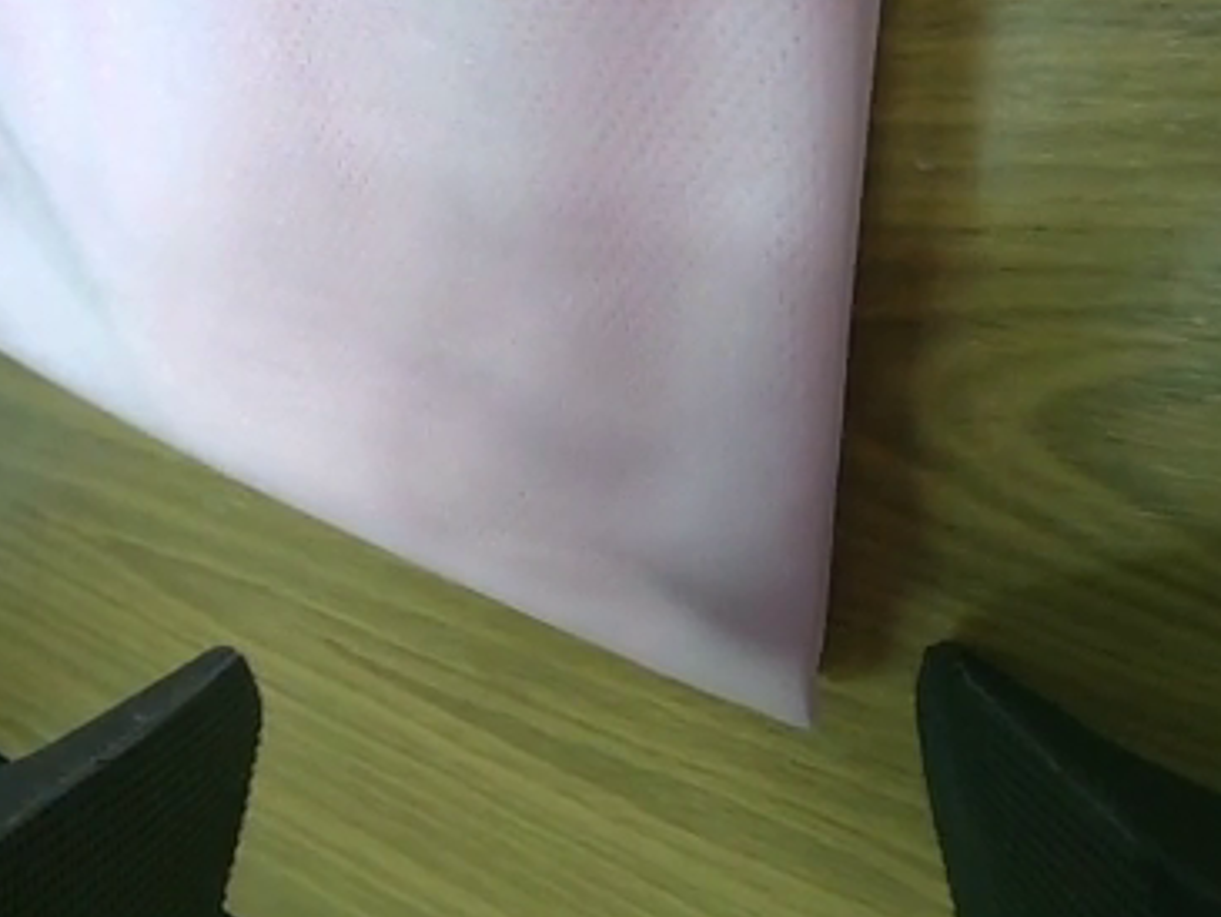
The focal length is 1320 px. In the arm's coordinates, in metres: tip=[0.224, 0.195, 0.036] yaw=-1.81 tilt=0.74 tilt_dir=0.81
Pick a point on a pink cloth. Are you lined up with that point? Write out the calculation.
Pink cloth: at (352, 75)
Going straight down, the gripper lands at: (662, 611)
Error right in the picture ≈ -0.038 m
Error up in the picture ≈ 0.060 m
Picture right, in the arm's axes = (cos(yaw), sin(yaw)) = (cos(-1.81), sin(-1.81)) = (-0.237, -0.972)
Picture up, in the arm's axes = (-sin(yaw), cos(yaw)) = (0.972, -0.237)
Move = error right × picture right + error up × picture up = -0.038 × (-0.237, -0.972) + 0.060 × (0.972, -0.237) = (0.067, 0.023) m
Target = tip + move = (0.224, 0.195) + (0.067, 0.023) = (0.291, 0.218) m
Distance to move = √(0.067² + 0.023²) = 0.071 m
Lined up (within 0.02 m)? 0.071 ≥ 0.02, so no
